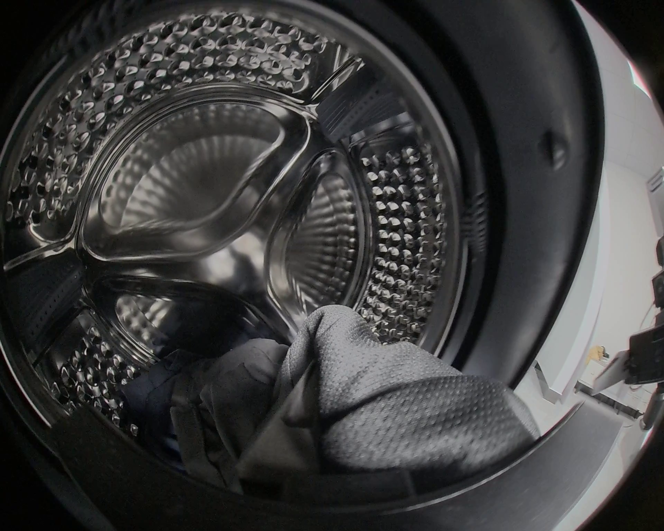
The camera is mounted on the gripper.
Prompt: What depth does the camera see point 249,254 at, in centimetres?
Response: 23.1 cm.

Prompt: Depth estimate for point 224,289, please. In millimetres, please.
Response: 231 mm.

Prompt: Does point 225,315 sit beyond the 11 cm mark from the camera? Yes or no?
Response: Yes.

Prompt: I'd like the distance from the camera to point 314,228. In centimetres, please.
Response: 29.5 cm.

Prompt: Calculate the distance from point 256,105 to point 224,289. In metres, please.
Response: 0.271 m.

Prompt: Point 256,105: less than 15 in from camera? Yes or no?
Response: Yes.

